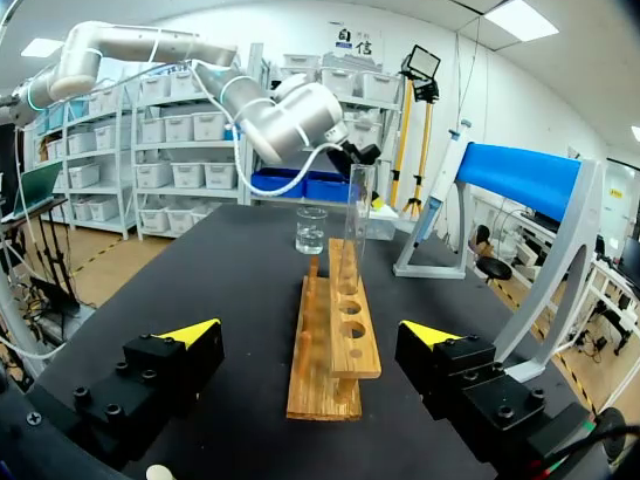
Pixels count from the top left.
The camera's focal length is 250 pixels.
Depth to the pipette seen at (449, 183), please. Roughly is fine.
0.3m
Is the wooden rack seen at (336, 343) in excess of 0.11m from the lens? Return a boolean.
true
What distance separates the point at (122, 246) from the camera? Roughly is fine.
1.9m
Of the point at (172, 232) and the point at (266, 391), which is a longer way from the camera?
the point at (172, 232)
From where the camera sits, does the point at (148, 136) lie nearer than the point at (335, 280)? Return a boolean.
false
